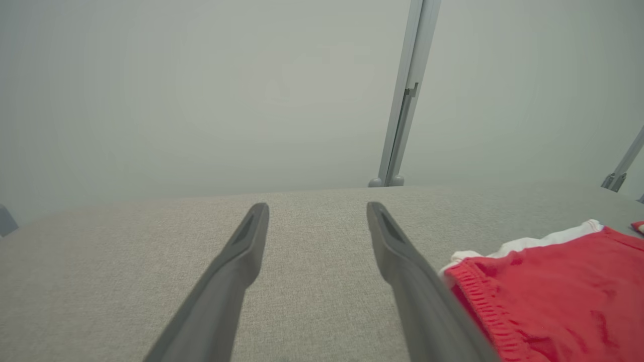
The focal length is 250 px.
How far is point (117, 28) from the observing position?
41.2 centimetres

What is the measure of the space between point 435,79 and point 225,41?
1.609 ft

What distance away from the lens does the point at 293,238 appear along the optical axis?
281 mm

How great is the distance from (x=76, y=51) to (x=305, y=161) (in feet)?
1.604

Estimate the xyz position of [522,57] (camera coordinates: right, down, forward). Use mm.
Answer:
(515, -304, 613)

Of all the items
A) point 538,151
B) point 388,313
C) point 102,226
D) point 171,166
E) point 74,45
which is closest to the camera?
point 388,313

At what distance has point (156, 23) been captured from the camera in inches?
16.76

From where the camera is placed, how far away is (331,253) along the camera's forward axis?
0.849ft

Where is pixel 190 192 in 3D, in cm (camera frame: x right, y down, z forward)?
(-31.7, 4.1, 59.6)

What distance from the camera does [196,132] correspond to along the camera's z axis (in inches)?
21.22

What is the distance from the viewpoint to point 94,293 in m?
0.206

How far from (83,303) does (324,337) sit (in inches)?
8.00

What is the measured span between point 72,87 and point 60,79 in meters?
0.022

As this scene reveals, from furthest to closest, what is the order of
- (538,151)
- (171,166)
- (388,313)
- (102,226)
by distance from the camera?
(538,151) → (171,166) → (102,226) → (388,313)

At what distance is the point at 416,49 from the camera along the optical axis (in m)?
0.575

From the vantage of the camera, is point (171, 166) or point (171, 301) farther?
point (171, 166)

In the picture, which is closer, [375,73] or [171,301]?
[171,301]

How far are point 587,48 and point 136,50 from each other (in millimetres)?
1081

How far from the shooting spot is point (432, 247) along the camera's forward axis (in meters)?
0.271

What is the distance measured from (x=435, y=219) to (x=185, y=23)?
1.742 feet

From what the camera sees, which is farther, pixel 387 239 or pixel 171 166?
pixel 171 166

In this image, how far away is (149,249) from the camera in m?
0.260

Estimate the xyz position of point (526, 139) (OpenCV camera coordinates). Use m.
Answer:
(0.626, -0.111, 0.740)
